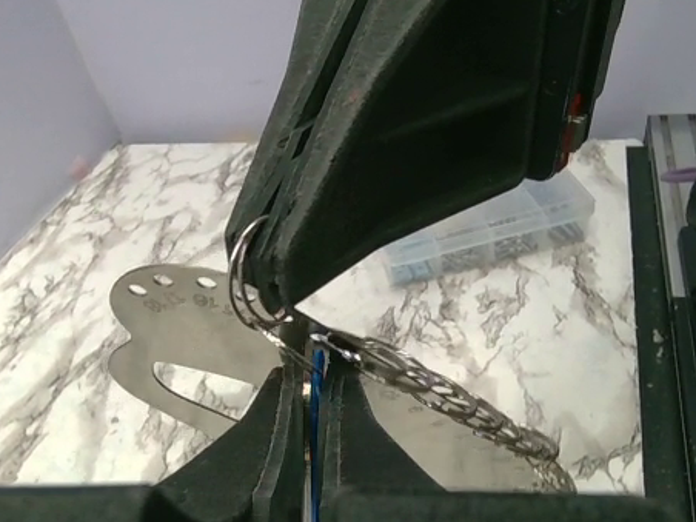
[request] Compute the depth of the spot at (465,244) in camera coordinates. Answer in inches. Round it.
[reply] 22
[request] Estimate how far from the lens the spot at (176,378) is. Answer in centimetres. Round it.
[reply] 53
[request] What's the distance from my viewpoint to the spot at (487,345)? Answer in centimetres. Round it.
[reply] 50
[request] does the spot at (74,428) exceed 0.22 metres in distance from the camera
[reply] yes
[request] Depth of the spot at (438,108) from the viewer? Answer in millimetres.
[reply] 135
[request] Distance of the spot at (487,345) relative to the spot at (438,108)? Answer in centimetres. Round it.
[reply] 39
